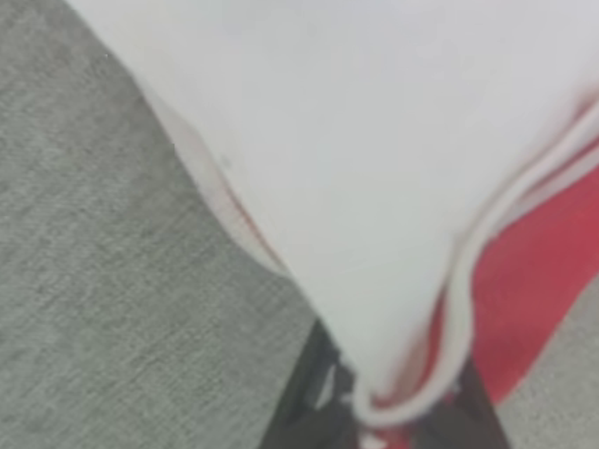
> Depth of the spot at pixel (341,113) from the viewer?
Approximately 12.6 cm.
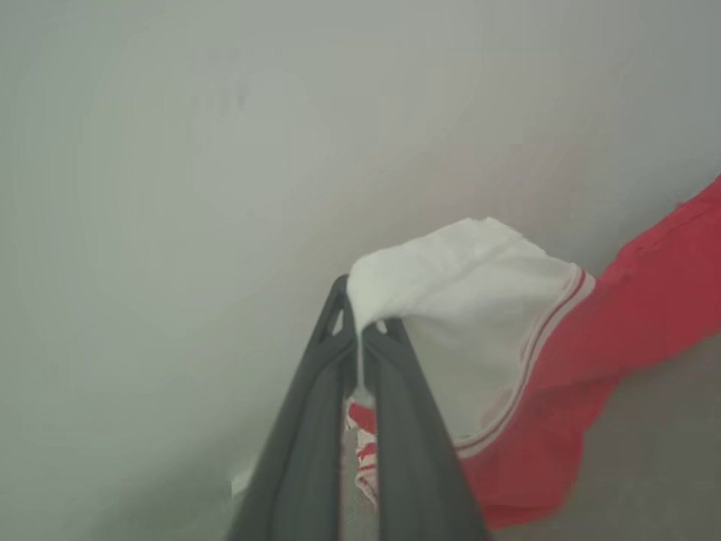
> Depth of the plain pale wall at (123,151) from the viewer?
Approximately 29.8 cm.
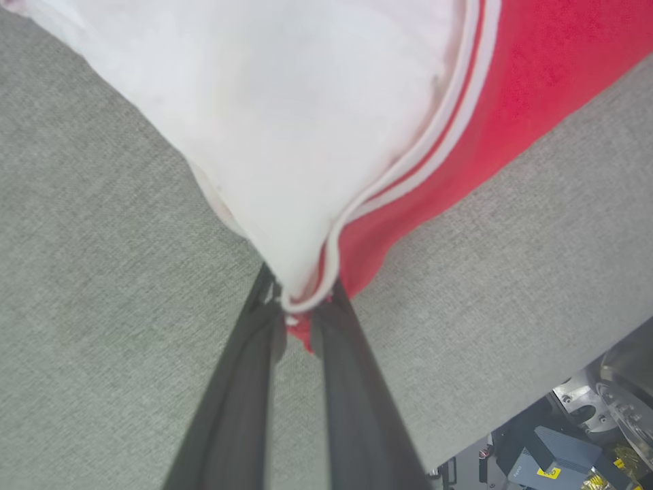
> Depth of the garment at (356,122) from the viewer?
Approximately 12.5 cm.
